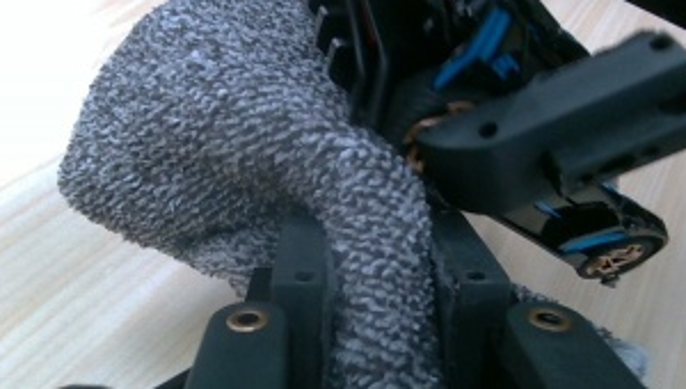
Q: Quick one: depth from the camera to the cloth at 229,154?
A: 95 millimeters
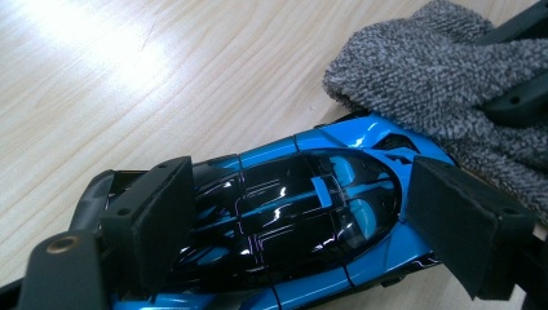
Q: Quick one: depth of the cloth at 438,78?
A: 112 millimeters
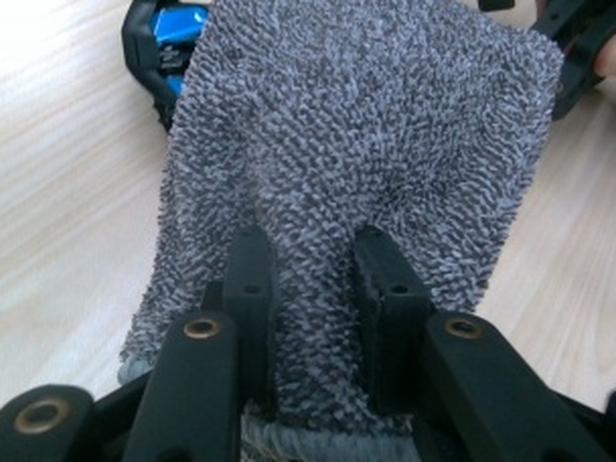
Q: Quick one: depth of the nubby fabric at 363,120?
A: 101 millimeters
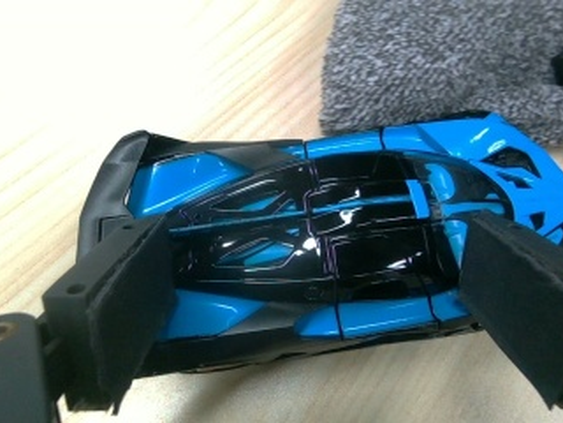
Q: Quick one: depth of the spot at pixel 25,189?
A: 144 millimeters
